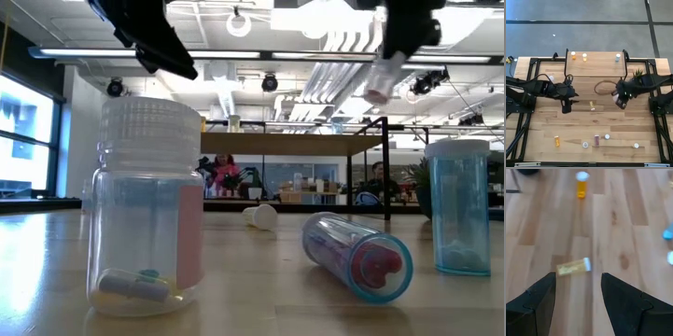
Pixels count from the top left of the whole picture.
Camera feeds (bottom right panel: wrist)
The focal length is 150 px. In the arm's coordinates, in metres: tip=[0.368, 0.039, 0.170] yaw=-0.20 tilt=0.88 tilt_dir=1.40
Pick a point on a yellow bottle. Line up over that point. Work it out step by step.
Yellow bottle: pixel (573, 267)
Going straight down, the gripper lands at: (577, 316)
Gap right in the image ≈ -0.005 m
Gap up in the image ≈ 0.096 m
Image right, in the arm's axes = (cos(yaw), sin(yaw)) = (cos(-0.20), sin(-0.20)) = (0.980, -0.199)
Image up, in the arm's axes = (-sin(yaw), cos(yaw)) = (0.199, 0.980)
Move = gap right · image right + gap up · image up = -0.005 · (0.980, -0.199) + 0.096 · (0.199, 0.980) = (0.014, 0.095) m
Target = tip + move = (0.368, 0.039) + (0.014, 0.095) = (0.382, 0.134) m
Distance to move = √(0.014² + 0.095²) = 0.096 m
Lined up before the move (within 0.02 m)? 0.096 ≥ 0.02, so no
